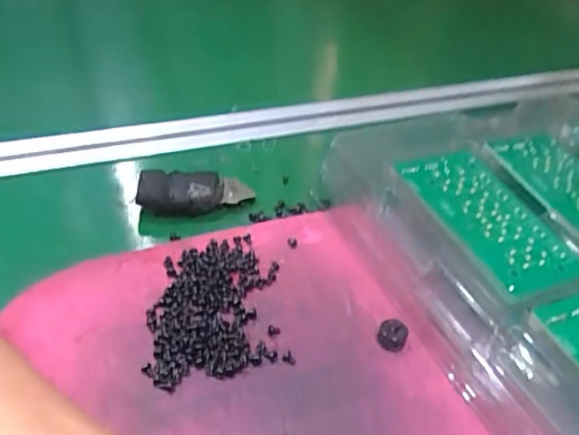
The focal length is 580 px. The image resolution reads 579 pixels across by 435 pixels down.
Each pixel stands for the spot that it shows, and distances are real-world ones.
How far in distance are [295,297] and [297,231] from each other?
0.166 feet

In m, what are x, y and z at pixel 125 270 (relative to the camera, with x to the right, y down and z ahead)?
(-0.089, 0.029, 0.315)

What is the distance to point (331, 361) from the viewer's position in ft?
0.930

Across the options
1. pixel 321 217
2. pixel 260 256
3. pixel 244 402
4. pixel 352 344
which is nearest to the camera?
pixel 244 402

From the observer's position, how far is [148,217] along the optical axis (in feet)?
1.187

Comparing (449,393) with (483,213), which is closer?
(449,393)

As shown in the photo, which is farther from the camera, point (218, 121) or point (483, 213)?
point (218, 121)

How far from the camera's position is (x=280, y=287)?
31.7 centimetres

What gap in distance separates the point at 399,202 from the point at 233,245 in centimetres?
9.7

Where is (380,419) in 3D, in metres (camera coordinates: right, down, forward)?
(0.042, 0.092, 0.263)

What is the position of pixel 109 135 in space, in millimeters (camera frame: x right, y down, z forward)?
(-134, -61, 429)

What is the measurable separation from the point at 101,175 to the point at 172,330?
14.7 cm

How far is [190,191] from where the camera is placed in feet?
1.157

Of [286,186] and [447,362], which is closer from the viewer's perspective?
[447,362]

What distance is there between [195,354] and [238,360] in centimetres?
2.1

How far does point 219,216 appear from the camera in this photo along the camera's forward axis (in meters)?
0.364

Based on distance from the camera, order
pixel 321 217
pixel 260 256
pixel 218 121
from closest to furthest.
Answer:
pixel 260 256 → pixel 321 217 → pixel 218 121

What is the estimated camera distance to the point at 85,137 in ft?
1.394

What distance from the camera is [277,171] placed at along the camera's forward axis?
40.0 centimetres

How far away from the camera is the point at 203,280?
0.308m

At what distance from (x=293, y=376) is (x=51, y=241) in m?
0.186

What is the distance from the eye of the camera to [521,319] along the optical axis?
260 millimetres

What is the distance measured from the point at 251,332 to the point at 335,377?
48mm
